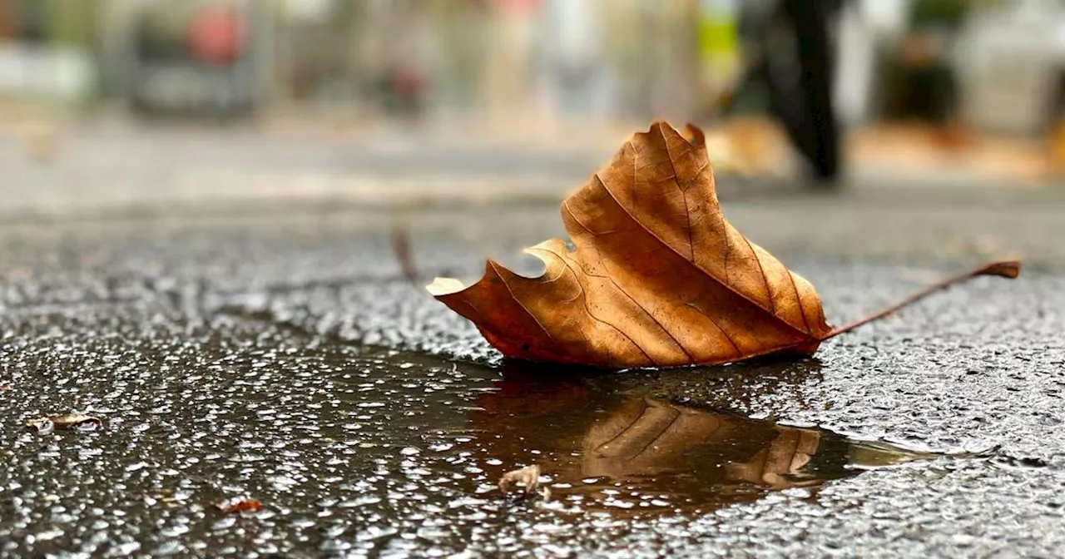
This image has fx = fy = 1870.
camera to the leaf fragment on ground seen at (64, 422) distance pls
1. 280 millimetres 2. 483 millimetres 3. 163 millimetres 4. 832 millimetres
2
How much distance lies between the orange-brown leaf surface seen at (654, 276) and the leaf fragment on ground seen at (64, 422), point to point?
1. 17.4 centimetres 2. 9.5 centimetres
1
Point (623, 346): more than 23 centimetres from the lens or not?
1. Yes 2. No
1
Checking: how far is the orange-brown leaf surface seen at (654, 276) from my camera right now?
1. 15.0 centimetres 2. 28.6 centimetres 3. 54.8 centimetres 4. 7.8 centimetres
3
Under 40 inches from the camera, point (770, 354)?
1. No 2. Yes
2
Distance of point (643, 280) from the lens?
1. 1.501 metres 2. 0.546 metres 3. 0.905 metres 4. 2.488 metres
2
